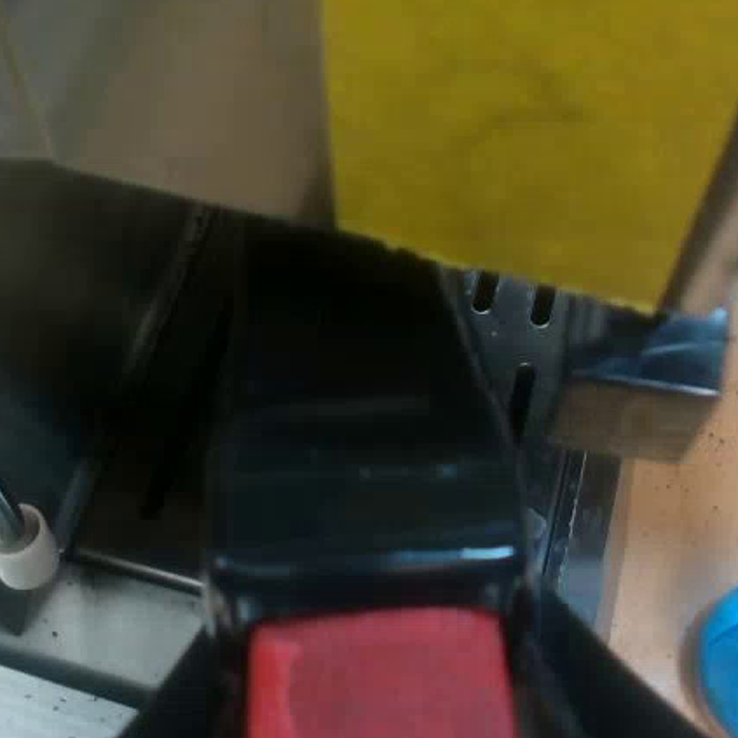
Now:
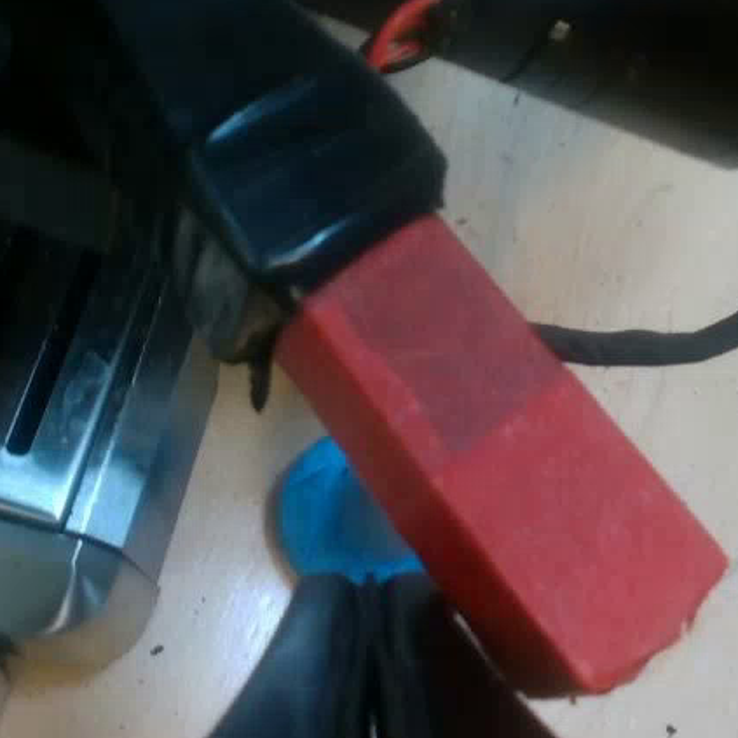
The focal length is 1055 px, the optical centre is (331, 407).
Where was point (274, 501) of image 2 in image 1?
[689, 656]
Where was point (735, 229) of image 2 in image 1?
out of view
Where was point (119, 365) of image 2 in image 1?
[554, 519]
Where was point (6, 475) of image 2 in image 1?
hidden
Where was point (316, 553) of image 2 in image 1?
out of view
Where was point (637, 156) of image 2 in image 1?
out of view
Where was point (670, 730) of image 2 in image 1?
out of view
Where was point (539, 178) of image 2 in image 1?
out of view
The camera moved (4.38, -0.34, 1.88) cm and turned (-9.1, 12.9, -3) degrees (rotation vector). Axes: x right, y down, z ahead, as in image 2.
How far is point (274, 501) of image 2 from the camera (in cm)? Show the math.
Same point in image 1: (689, 656)
Lens distortion: small
With the camera's turn undone = (689, 656) rotated by (9.1, -12.9, 3) degrees = (425, 487)
Disparity in x = 425 − 274 = 151 px
Pixels from centre = 425 − 331 = 94 px
Depth = (focal length × move right − pixels from centre × move ahead) ÷ disparity = (1055 × 4.38 − 94 × 1.88) ÷ 151 = (4620.9 − 176.72) ÷ 151 = 4444.18 ÷ 151 = 29.4 cm
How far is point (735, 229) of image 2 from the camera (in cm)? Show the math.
Same point in image 1: out of view, so can't triangulate
Depth ≈ 36.7 cm
